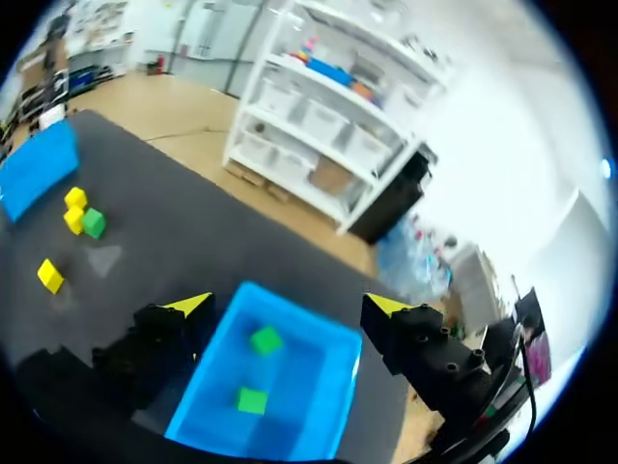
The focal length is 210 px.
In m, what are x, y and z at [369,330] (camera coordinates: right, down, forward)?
(0.039, 0.056, 0.094)

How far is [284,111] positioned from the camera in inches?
47.93

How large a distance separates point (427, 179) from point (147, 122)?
8.443 ft

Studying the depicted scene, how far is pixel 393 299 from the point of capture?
40.9 centimetres

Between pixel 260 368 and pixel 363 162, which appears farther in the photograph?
pixel 363 162

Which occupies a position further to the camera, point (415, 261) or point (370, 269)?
point (370, 269)

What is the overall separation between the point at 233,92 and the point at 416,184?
298.5cm

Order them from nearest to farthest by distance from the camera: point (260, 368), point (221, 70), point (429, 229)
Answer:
point (260, 368), point (429, 229), point (221, 70)

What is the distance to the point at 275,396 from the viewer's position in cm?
19.0

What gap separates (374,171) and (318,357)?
1317 millimetres

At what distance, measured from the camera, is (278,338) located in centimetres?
22.4

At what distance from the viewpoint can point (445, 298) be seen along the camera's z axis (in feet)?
5.527

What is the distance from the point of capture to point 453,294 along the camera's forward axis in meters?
1.818

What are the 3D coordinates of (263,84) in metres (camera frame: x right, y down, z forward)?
(-0.223, -0.947, 1.123)

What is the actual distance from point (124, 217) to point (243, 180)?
1345 millimetres

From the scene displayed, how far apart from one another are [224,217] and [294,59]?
4.015 ft

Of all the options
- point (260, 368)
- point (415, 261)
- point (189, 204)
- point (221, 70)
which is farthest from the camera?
point (221, 70)

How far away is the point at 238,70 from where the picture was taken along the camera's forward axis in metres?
2.439

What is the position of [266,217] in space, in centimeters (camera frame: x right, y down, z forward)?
(-5.9, -1.6, 39.3)

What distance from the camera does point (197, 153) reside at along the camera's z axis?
1492mm

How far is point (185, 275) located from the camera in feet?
0.828

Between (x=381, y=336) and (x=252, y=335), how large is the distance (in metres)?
0.185

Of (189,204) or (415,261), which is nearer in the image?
(189,204)
